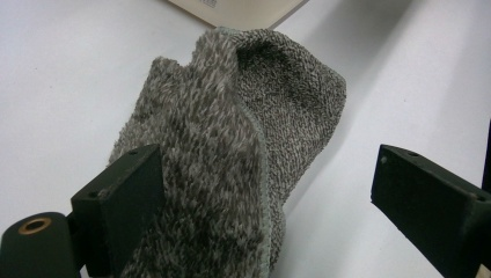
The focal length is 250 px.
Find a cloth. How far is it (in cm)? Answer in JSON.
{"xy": [232, 151], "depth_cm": 11.2}
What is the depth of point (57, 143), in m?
0.17
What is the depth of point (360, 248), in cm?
14.6
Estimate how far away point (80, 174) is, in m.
0.16
